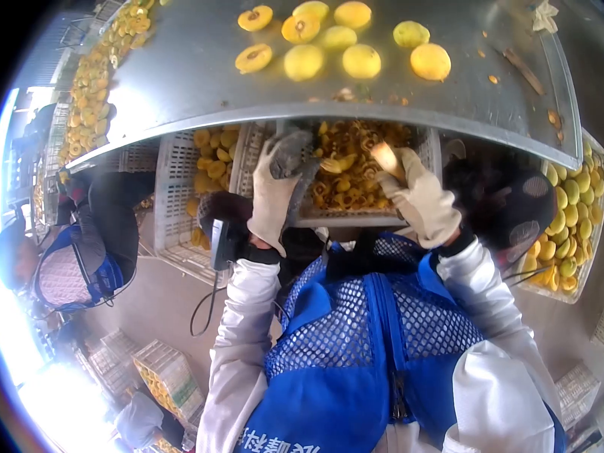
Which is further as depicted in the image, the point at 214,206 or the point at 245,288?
the point at 214,206

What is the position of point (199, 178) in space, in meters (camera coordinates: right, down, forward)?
(-0.399, -0.181, 0.816)

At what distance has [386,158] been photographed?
0.263m

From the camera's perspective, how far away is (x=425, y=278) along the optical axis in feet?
0.731

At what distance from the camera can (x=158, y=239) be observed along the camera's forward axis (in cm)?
71.9

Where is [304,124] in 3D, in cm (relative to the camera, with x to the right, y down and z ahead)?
(0.1, -33.9, 72.0)

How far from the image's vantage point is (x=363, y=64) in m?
0.296

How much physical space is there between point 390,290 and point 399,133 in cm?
58.7

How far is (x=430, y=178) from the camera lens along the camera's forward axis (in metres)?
0.248

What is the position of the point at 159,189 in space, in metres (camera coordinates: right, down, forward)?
(-0.499, -0.129, 0.688)

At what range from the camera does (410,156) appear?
25.5 cm

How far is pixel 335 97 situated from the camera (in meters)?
0.330

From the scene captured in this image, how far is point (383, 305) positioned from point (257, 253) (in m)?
0.173

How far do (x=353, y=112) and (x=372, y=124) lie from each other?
1.456 ft

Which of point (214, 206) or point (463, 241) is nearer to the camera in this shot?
point (463, 241)

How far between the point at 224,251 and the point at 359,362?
214 mm

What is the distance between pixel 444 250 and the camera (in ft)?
0.832

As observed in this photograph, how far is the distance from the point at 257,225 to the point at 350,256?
141 mm

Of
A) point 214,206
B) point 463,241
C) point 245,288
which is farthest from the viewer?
point 214,206

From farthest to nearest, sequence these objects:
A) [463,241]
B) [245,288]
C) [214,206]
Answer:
1. [214,206]
2. [245,288]
3. [463,241]

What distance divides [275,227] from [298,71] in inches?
10.64

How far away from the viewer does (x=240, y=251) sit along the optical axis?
0.952ft
